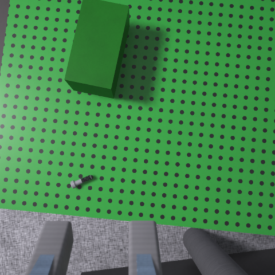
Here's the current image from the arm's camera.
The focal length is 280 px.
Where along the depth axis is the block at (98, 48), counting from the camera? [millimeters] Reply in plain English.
From the viewpoint of this photo, the block at (98, 48) is 306 mm away.
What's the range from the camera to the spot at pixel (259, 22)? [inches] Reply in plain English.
From the viewpoint of this photo, the spot at pixel (259, 22) is 14.3 in away.
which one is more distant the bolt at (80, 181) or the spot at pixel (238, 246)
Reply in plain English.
In this photo, of the bolt at (80, 181) and the spot at pixel (238, 246), the more distant one is the spot at pixel (238, 246).
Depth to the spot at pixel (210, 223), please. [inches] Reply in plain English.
From the viewpoint of this photo, the spot at pixel (210, 223) is 13.5 in away.
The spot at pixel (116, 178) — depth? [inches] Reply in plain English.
In this image, the depth of the spot at pixel (116, 178) is roughly 13.5 in.
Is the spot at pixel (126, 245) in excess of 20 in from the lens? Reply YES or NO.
YES.
